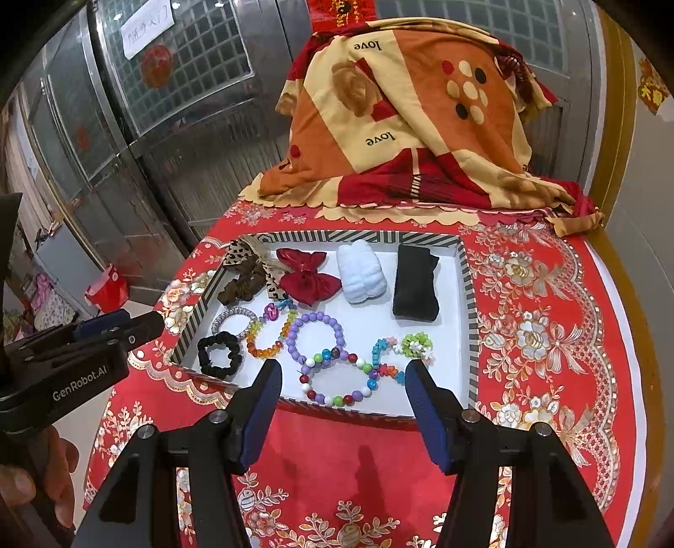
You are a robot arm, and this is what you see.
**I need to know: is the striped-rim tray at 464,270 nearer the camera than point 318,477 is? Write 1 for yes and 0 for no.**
0

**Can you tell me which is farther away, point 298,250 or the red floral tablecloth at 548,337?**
Point 298,250.

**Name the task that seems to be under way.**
Sorting or picking up hair ties and bracelets

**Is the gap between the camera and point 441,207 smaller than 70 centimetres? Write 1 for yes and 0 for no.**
1

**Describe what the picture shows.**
Black gripper jaws reach toward a white tray with a striped rim, holding beaded bracelets, hair accessories and bundles of cloth, on a red floral tablecloth in front of metal doors.

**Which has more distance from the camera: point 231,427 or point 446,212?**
Point 446,212.

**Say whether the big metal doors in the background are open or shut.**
The metal doors appear to be shut.

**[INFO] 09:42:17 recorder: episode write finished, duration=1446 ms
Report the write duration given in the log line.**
The log line gives a duration of 1446 ms.

